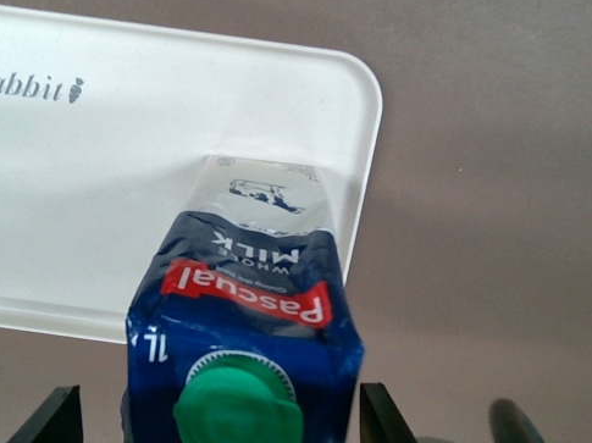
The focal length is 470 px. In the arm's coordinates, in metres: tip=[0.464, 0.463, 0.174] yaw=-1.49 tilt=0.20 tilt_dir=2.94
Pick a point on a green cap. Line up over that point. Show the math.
Green cap: pixel (239, 416)
Going straight down, the gripper lands at: (220, 392)
Gap right in the image ≈ 0.009 m
Gap up in the image ≈ 0.017 m (as if seen from straight overhead; perspective puts the point's pixel below the landing spot)
Image right, in the arm's axes = (cos(yaw), sin(yaw)) = (cos(-1.49), sin(-1.49)) = (0.081, -0.997)
Image up, in the arm's axes = (-sin(yaw), cos(yaw)) = (0.997, 0.081)
Move = gap right × image right + gap up × image up = 0.009 × (0.081, -0.997) + 0.017 × (0.997, 0.081) = (0.018, -0.008) m
New position = tip + move = (0.464, 0.463) + (0.018, -0.008) = (0.482, 0.455) m
Length of the move = √(0.018² + (-0.008)²) = 0.01970 m
Lined up before the move (within 0.02 m)? 0.01970 < 0.02, so yes
